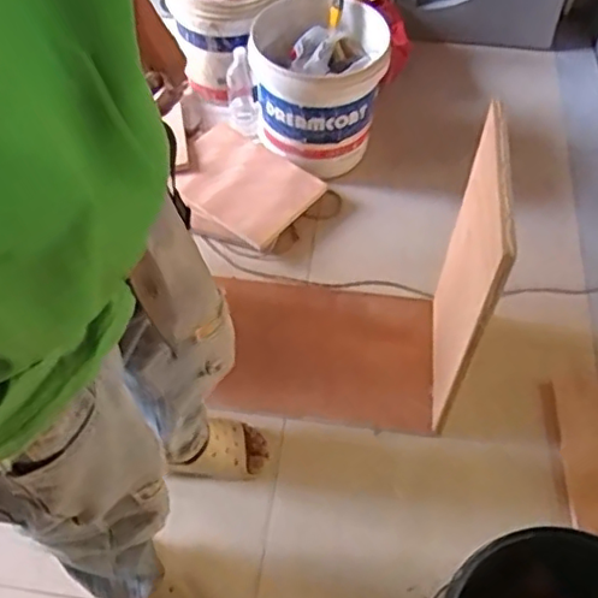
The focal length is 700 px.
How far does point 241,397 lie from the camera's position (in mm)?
1314

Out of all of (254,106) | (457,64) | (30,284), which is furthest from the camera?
(457,64)

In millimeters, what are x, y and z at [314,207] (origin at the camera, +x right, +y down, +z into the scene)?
(37, -216, 1645)

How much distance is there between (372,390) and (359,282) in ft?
0.891

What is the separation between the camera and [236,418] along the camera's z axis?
4.247 feet

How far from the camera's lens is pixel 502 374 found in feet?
4.534

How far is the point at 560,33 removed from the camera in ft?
6.588

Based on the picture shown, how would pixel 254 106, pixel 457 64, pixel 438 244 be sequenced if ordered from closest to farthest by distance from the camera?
pixel 438 244, pixel 254 106, pixel 457 64

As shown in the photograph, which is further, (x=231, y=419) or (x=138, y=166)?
(x=231, y=419)

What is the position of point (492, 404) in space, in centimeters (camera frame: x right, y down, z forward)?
(37.4, 20.4, 137.4)

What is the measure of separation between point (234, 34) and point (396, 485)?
3.436ft

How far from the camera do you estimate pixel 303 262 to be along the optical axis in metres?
1.548

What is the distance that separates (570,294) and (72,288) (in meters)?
1.274

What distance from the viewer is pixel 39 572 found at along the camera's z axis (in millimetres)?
1212

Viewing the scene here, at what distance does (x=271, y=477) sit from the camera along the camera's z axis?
128.1 cm

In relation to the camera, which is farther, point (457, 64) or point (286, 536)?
point (457, 64)

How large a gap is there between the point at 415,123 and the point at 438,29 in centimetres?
28.3

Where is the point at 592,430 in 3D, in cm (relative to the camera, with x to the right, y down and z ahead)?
(53.3, 23.8, 129.7)

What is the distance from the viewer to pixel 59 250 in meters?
0.390

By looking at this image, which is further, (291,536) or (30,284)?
(291,536)

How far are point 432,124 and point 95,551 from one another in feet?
4.742

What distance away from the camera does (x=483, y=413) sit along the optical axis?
4.498 ft

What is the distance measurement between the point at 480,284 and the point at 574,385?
46.2 centimetres
